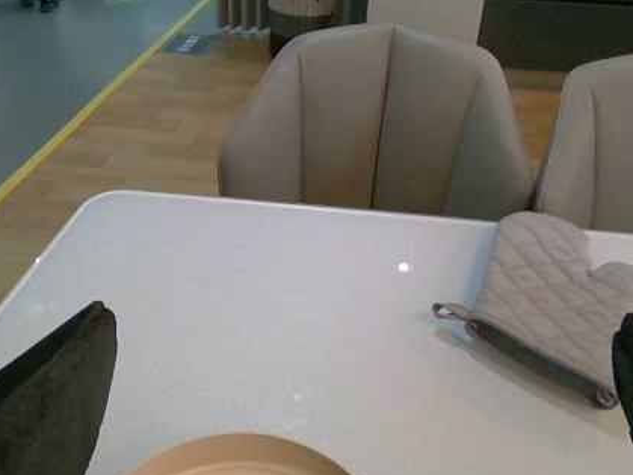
For this image, determine the depth of pixel (237, 442). Approx. 45.9 centimetres.
Given pixel (281, 133) and pixel (518, 316), return the one farther from the camera. Pixel (281, 133).
Pixel (444, 135) vs pixel (512, 394): is the first one nearer the camera? Write 1 for yes and 0 for no. 0
Tell me how far into the scene pixel (182, 416) sits, measured from the camera. Approx. 51.8 centimetres.
What's the range from the camera to pixel (266, 354)? Approx. 57.9 centimetres.
